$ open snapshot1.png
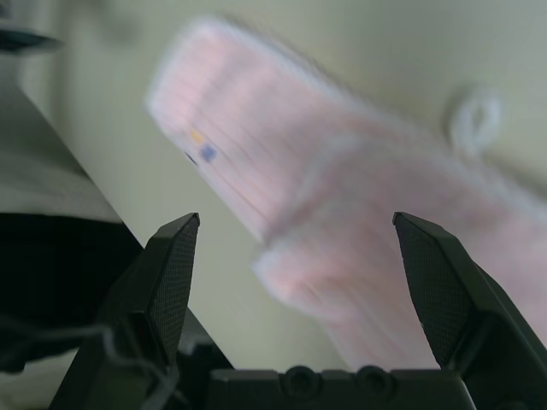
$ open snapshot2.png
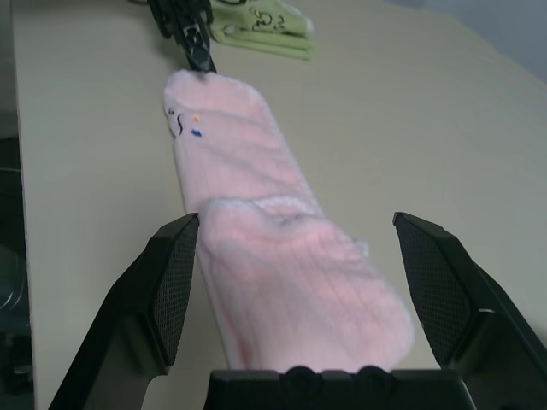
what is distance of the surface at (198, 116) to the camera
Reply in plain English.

That's 13.2 inches.

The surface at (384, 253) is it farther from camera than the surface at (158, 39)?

No.

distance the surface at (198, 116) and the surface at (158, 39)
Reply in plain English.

Approximately 6.2 inches.

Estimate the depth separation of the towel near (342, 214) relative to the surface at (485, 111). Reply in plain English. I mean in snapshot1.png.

Approximately 2.0 inches.

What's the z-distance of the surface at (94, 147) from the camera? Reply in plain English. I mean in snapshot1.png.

Maybe 16.3 inches.

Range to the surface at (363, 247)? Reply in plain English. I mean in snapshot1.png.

Depth: 8.3 inches.

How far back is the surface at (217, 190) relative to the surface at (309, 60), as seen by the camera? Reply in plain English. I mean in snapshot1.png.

Depth difference is 2.5 inches.

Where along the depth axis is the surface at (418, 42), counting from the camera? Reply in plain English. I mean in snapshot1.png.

The surface at (418, 42) sits about 7.3 inches away.

